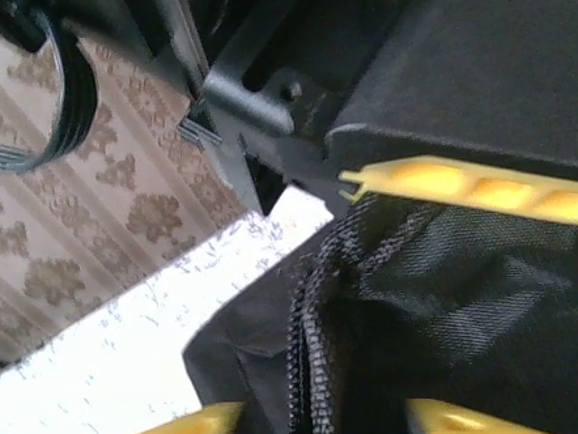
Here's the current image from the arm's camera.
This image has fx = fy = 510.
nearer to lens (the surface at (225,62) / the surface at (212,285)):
The surface at (225,62)
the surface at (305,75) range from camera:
3 inches
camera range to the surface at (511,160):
3 inches
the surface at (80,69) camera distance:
4 inches
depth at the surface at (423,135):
3 inches
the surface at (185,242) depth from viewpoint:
27 inches
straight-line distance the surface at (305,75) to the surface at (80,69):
2 inches
